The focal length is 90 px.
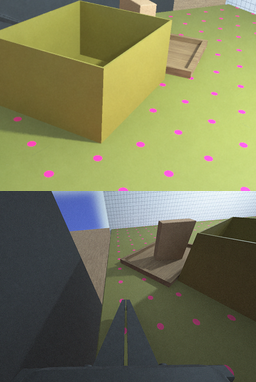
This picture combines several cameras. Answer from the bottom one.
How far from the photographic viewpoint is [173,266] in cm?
22.8

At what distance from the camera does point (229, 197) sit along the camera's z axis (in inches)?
19.14

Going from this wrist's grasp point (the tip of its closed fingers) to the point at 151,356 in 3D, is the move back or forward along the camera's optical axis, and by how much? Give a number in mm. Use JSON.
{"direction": "back", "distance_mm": 80}

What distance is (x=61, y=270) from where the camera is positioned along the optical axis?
432 millimetres

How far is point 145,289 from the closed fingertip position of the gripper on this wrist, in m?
0.06

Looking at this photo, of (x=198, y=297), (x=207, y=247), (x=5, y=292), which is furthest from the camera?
(x=5, y=292)

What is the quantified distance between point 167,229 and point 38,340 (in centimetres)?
47.6

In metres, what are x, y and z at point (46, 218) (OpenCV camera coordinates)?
(-0.331, -0.275, 0.375)

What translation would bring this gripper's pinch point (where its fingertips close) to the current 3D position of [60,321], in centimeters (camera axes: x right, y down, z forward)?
(-28.2, 12.9, 25.5)

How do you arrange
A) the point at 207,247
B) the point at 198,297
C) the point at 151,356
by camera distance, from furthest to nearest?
the point at 198,297
the point at 207,247
the point at 151,356

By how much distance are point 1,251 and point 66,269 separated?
246 mm

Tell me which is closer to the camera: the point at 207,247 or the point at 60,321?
the point at 207,247

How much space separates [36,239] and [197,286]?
0.50 m

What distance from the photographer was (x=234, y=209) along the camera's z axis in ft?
1.73

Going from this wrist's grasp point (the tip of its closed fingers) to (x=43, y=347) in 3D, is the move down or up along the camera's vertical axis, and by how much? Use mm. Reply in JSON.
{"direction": "down", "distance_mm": 178}

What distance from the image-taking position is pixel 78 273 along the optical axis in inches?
23.46

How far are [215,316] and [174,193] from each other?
0.61 meters

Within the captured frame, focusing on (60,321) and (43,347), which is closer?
(43,347)

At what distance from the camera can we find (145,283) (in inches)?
7.63

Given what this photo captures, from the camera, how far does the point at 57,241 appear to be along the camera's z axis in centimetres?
43.2

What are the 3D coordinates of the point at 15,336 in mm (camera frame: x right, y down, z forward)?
(-283, 126, 232)

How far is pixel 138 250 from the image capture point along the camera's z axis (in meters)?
0.28

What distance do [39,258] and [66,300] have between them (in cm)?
20.8

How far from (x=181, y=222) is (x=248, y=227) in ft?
0.42

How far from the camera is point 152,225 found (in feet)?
1.78

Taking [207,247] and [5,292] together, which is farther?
[5,292]

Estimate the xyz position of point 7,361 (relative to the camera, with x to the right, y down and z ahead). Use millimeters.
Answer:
(-277, 174, 214)
